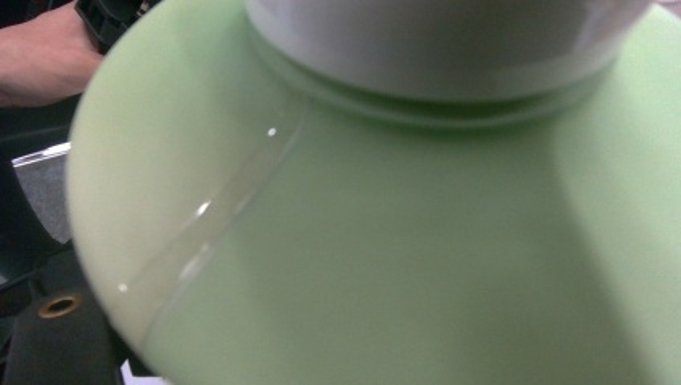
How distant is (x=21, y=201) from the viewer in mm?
351

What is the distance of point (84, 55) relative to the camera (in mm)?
239

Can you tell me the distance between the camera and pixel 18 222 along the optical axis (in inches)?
13.89

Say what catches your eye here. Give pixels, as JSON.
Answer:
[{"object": "green bottle", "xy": [402, 241]}]

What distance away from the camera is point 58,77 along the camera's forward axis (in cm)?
24.4
